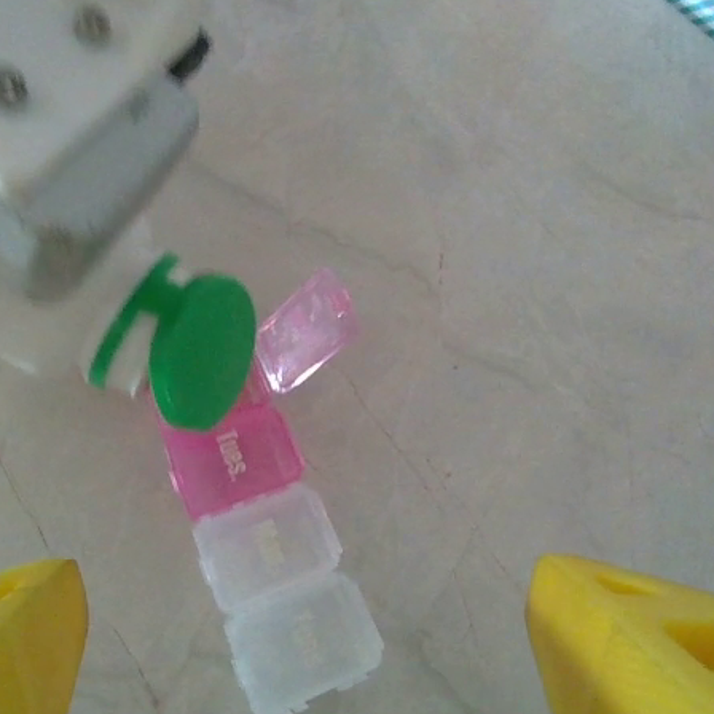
the bottle at (144, 316) offset from gripper (L/R): left: 0.04 m
fingers-to-green cap at (203, 340) vertical offset, gripper frame: up: 0.01 m
the green cap at (203, 340) left-right offset from the jaws: left: 0.02 m
jaw tips to the green cap at (203, 340) forward along the gripper's axis: 0.07 m
